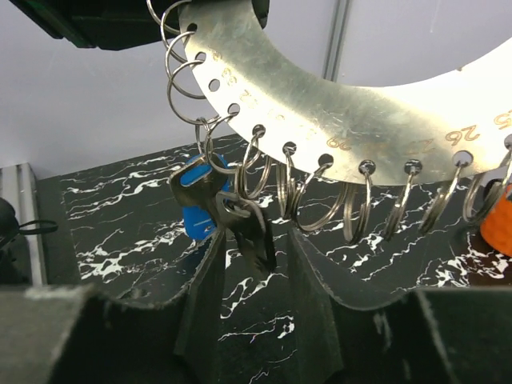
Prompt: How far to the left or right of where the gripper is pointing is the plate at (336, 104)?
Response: Right: 2.3 centimetres.

